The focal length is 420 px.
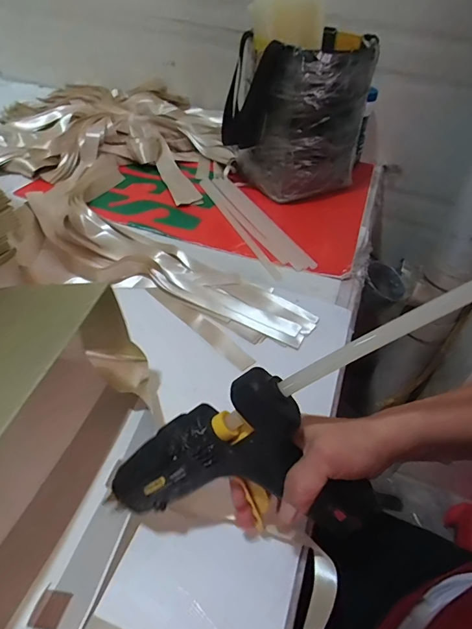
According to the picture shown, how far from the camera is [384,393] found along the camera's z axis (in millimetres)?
1125

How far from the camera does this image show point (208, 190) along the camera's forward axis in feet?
2.519

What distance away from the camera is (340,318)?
557mm

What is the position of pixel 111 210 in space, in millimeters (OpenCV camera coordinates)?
(-211, -177, 709)

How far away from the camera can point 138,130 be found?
0.860 metres

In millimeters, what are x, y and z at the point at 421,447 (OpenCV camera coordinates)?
(143, 102, 321)

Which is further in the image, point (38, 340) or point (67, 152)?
point (67, 152)

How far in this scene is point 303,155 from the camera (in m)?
0.713

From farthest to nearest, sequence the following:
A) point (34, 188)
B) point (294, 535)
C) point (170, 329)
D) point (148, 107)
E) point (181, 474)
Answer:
1. point (148, 107)
2. point (34, 188)
3. point (170, 329)
4. point (294, 535)
5. point (181, 474)

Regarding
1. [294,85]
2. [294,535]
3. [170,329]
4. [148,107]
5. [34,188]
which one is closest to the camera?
[294,535]

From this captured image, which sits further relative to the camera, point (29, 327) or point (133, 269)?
point (133, 269)

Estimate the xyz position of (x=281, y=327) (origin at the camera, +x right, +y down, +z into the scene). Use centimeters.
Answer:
(5.7, 1.7, 52.8)

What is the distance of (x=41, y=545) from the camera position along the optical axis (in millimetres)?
349

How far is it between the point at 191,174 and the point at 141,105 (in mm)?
250

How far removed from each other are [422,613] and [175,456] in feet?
0.904

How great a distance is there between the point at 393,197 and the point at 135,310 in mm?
678

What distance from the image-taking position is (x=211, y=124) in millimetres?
912

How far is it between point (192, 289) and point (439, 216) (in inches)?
25.40

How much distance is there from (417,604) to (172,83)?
3.466 ft

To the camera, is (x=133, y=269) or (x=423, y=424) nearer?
(x=423, y=424)

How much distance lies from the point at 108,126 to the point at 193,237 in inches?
12.79

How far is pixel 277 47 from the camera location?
24.11 inches

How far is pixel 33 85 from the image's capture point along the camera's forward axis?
43.61 inches
